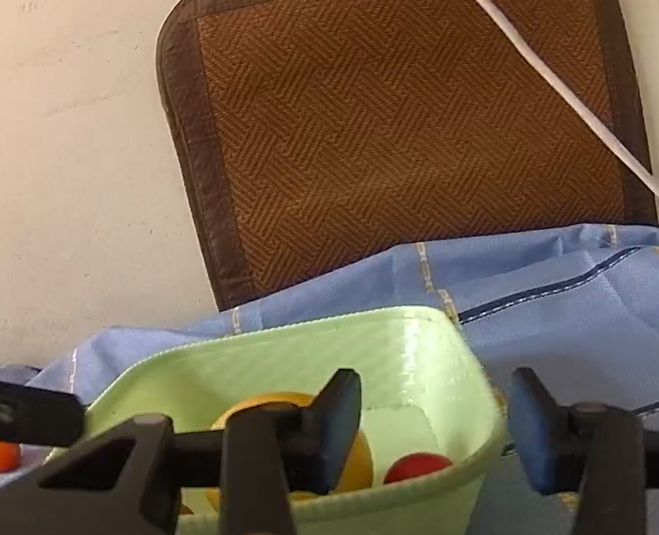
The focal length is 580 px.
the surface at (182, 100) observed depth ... 42.7 cm
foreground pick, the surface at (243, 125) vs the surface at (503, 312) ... the surface at (503, 312)
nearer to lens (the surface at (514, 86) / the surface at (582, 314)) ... the surface at (582, 314)
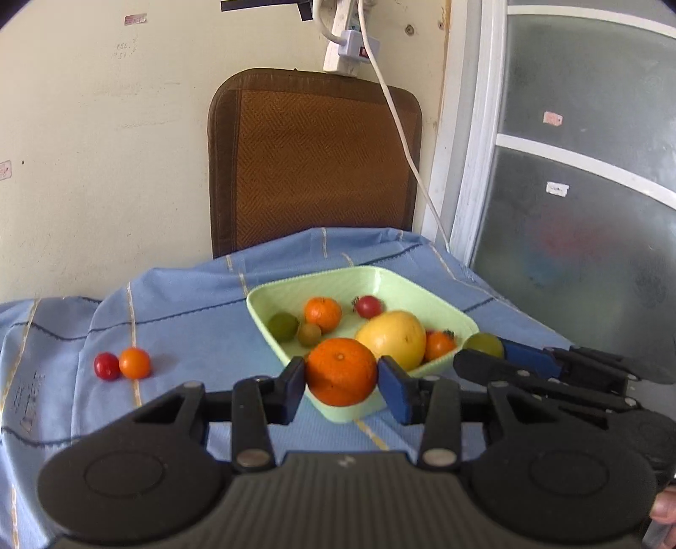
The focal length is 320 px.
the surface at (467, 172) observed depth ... 54.9 cm
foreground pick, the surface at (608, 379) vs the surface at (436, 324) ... the surface at (608, 379)
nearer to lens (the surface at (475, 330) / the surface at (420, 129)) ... the surface at (475, 330)
